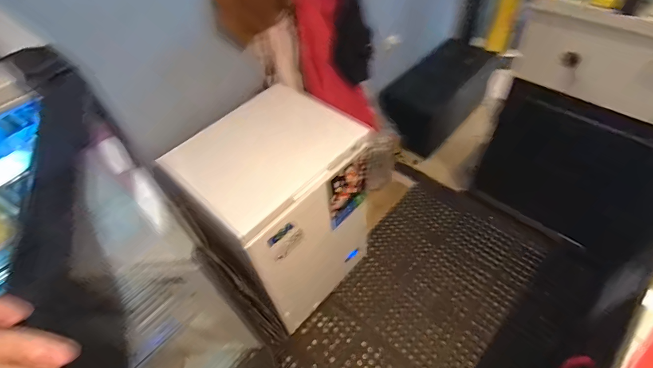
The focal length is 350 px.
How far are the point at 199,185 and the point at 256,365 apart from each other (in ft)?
2.606

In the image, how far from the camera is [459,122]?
2.152 m

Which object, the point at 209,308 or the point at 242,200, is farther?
the point at 242,200

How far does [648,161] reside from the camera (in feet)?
4.117

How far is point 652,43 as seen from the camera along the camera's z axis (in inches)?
39.99

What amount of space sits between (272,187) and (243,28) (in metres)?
0.601

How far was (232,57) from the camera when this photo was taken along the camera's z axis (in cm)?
114.3

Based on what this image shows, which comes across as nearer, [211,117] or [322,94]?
[211,117]

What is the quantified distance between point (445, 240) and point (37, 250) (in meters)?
1.615

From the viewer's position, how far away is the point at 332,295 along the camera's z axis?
5.313 feet

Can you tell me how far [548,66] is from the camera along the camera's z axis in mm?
1249

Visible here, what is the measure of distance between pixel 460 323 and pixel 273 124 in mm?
1159

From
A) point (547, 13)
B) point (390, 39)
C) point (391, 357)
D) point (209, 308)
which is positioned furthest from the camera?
point (390, 39)

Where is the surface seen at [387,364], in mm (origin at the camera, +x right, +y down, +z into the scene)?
(254, 747, 1454)

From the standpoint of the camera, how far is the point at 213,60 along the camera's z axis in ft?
3.600

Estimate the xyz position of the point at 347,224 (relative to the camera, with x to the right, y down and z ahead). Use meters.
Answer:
(0.089, 0.174, 1.523)

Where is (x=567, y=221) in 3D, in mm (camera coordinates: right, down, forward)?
(1024, 157, 1491)

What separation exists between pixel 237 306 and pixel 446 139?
64.54 inches

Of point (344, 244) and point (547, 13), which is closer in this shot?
point (547, 13)

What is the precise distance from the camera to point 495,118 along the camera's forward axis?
156.8cm

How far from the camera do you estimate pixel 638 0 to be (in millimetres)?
991

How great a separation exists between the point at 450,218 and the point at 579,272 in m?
0.586

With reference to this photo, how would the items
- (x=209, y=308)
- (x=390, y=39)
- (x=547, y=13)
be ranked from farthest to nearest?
(x=390, y=39)
(x=547, y=13)
(x=209, y=308)
